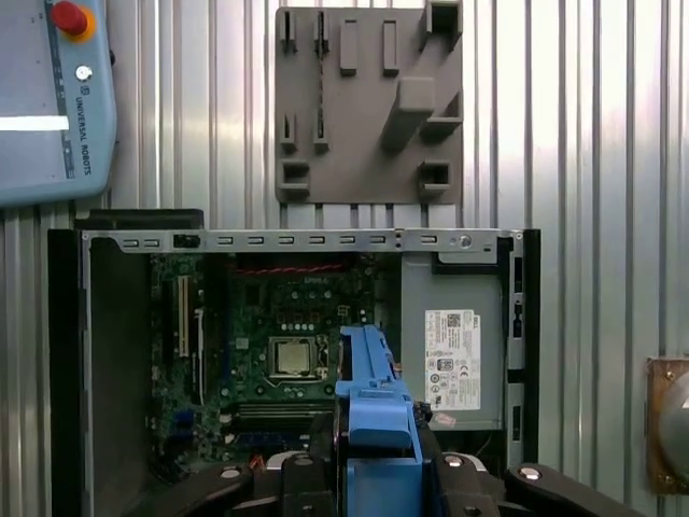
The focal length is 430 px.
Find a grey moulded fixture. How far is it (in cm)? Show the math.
Position in the image: (366, 102)
Endpoints: (277, 104), (462, 104)
Apparent size = 462 - 277 = 185 px
Real size: about 19.8 cm
Distance = focal length * real size / apparent size = 430 * 19.8 / 185 = 46.0 cm
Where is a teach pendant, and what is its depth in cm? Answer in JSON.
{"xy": [54, 97], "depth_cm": 43.7}
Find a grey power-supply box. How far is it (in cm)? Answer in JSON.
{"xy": [452, 357], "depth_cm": 32.7}
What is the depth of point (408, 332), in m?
0.326
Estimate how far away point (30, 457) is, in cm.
48.0
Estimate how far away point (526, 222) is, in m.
0.483
